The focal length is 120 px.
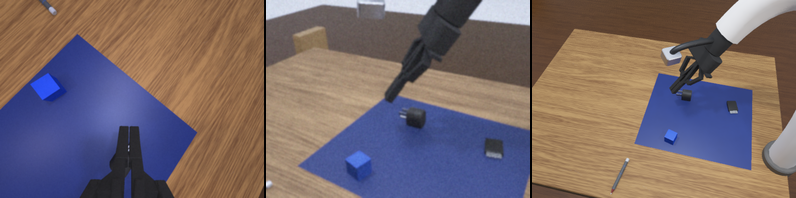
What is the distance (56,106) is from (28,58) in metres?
0.086

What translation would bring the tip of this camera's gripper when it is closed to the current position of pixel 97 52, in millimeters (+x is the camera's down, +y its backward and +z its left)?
(-115, -66, 54)

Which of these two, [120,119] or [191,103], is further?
[191,103]

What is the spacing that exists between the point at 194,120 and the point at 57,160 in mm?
230

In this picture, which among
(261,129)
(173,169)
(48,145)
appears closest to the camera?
(48,145)

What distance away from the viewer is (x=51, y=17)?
0.204 metres

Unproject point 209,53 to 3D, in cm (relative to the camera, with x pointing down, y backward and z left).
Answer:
(-9.0, -24.3, -15.1)

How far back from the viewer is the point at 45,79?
6.59 inches

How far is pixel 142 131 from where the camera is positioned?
0.678 feet

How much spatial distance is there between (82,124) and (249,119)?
309mm

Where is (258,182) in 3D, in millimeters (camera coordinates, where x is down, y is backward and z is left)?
(155, -230, -234)

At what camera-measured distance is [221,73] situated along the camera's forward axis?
0.243 m

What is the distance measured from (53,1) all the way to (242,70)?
372 millimetres

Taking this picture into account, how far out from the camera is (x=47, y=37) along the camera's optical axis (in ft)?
0.653

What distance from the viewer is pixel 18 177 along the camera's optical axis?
0.173 m

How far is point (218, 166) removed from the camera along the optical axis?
0.221m

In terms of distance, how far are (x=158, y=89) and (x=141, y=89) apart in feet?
0.105

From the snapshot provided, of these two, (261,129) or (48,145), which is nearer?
(48,145)

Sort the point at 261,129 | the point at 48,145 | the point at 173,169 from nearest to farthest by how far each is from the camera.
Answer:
the point at 48,145 < the point at 173,169 < the point at 261,129

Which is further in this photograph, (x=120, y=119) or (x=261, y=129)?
(x=261, y=129)

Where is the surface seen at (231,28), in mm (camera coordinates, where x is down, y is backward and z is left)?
(-146, -258, -206)

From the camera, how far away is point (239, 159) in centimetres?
22.9

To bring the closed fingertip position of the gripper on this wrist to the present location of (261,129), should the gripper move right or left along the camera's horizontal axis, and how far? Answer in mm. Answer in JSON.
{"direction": "right", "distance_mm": 256}

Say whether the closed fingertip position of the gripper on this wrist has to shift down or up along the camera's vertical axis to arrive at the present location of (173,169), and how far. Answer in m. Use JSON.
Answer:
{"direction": "down", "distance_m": 0.081}

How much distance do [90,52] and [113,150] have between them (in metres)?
0.164

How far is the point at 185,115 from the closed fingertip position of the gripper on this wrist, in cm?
12.6

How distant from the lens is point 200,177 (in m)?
0.214
